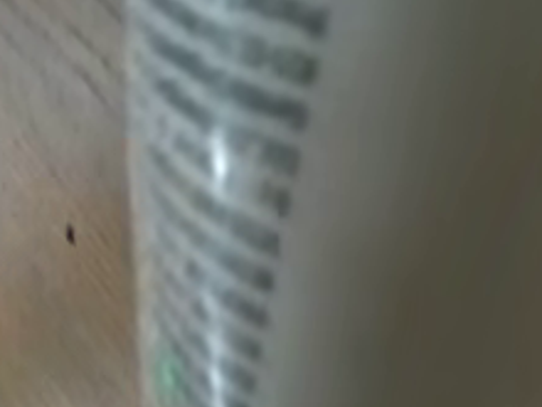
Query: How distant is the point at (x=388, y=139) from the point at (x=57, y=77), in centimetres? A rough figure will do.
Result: Straight line: 9 centimeters.
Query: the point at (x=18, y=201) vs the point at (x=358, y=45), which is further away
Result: The point at (x=18, y=201), I'd say.
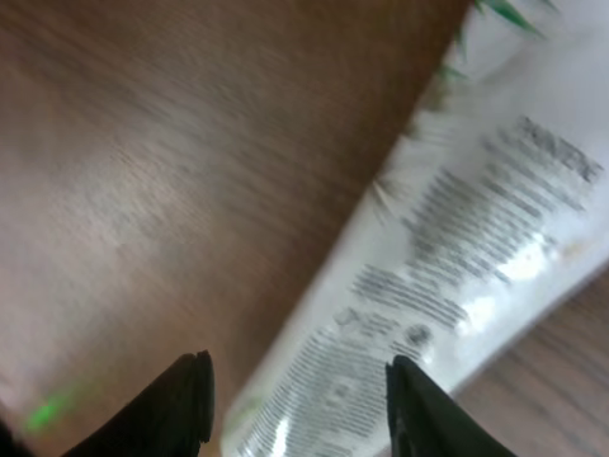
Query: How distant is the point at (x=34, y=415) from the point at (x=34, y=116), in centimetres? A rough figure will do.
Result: Straight line: 23 centimeters.
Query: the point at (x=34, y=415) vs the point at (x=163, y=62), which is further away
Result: The point at (x=34, y=415), I'd say.
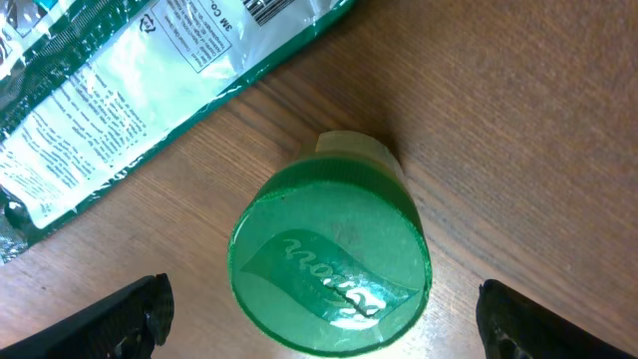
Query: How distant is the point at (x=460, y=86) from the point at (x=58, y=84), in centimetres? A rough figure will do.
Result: Straight line: 20 centimeters.
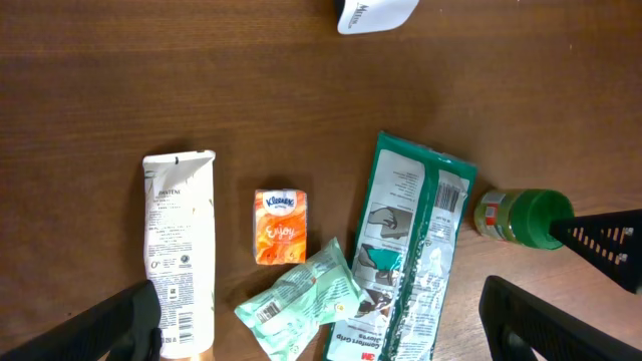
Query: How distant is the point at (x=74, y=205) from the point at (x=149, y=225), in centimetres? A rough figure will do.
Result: Straight line: 8 centimeters.
